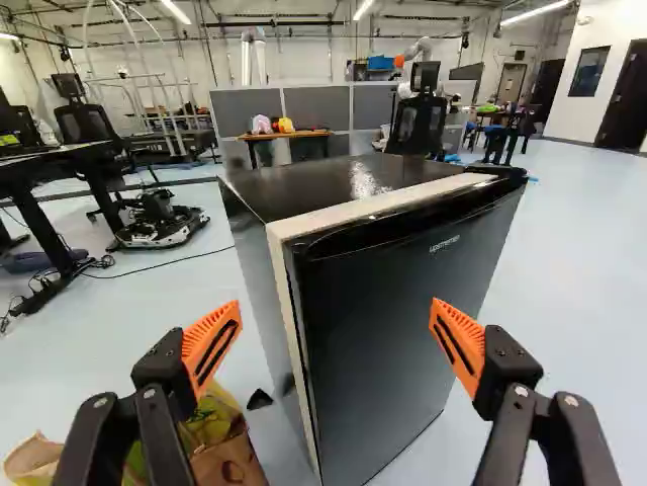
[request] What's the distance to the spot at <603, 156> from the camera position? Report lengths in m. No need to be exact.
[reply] approximately 4.4 m
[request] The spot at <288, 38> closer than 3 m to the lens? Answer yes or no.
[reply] no
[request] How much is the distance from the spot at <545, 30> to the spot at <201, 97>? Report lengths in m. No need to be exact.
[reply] approximately 8.2 m
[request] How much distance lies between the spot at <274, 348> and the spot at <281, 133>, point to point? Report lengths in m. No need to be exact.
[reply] approximately 2.6 m
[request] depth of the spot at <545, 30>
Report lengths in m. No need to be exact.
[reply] approximately 5.3 m
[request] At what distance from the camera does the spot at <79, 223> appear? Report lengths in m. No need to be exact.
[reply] approximately 2.5 m
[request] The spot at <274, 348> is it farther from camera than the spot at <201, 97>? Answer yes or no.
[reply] no
